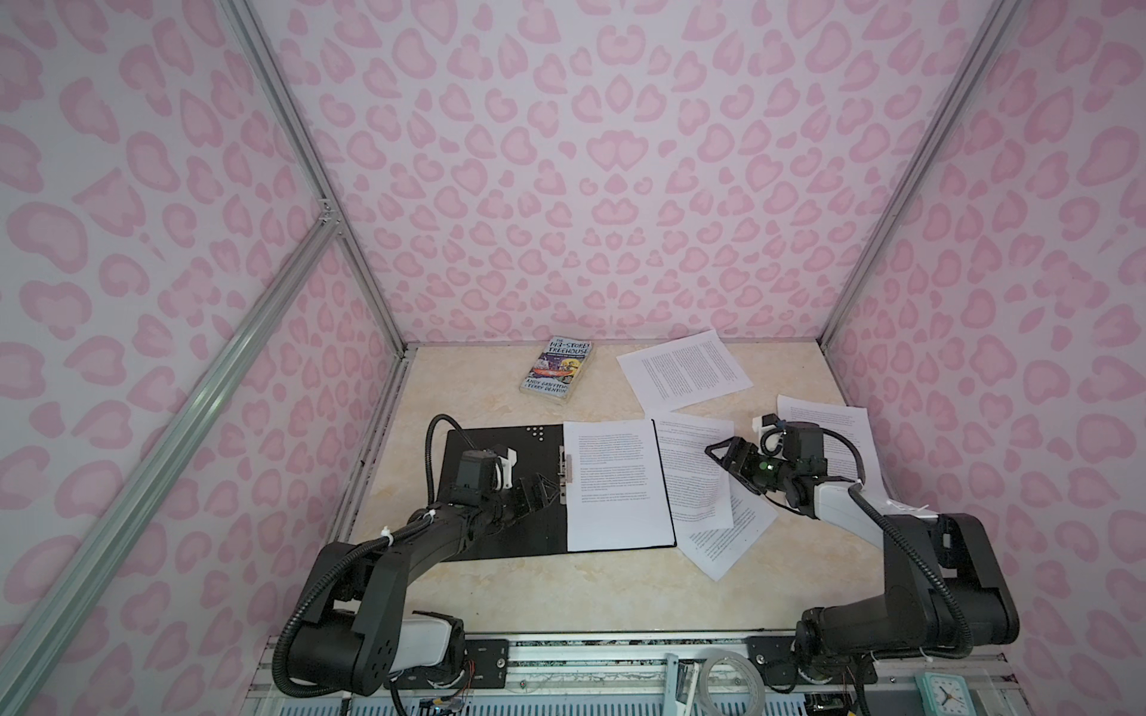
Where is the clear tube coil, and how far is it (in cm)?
(707, 706), 71.2 cm
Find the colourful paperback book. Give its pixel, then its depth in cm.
(554, 372), 113.3 cm
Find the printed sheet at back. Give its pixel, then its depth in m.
(693, 368), 1.181 m
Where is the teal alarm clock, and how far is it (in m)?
(940, 693), 0.698 m
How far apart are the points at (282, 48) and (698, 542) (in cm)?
114.5
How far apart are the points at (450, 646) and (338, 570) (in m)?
0.312
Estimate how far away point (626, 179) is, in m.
0.938
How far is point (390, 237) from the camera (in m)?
1.019
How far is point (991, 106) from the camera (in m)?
0.757
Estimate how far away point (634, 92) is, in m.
0.823
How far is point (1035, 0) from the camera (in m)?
0.680
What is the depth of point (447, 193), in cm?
94.8
